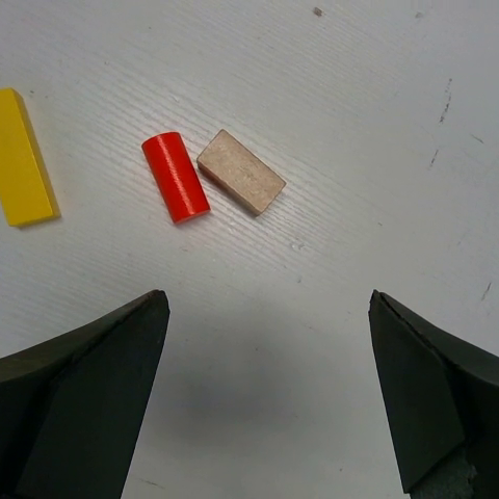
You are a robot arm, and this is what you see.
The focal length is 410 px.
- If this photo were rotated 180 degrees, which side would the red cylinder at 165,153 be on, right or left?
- right
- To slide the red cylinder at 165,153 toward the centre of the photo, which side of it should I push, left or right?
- left
